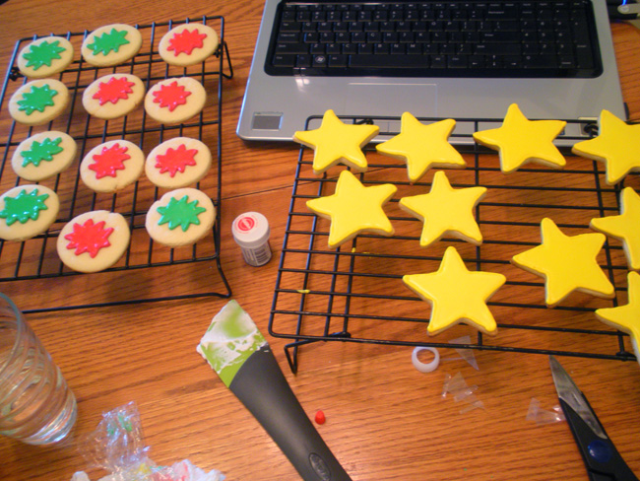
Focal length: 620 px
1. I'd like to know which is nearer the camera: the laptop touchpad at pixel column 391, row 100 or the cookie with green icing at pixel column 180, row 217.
The cookie with green icing
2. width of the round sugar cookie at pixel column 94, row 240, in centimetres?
6.6 centimetres
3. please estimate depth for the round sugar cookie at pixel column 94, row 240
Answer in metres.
0.538 metres
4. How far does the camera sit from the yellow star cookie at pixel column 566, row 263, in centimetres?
47.8 centimetres
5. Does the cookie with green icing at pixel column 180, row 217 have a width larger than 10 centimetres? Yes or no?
No
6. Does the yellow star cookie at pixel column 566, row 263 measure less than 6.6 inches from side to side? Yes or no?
Yes
